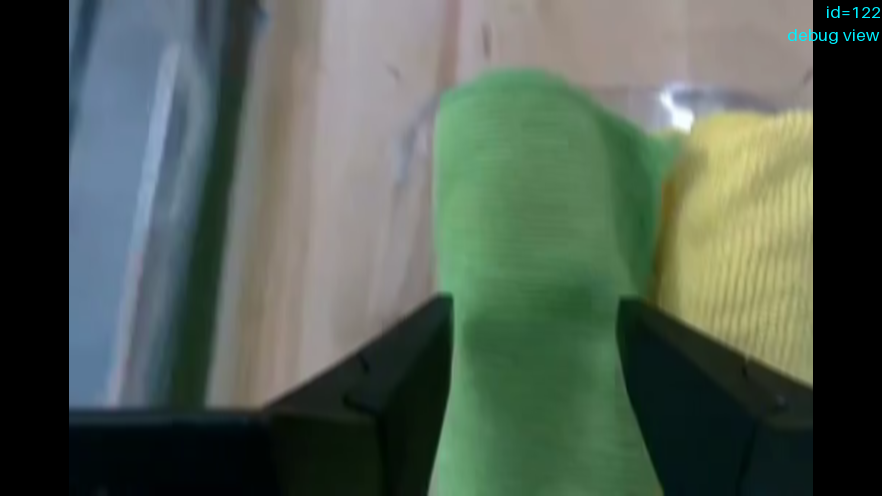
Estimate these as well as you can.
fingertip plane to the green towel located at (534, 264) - 0.3 inches
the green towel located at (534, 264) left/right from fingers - 0.1 inches left
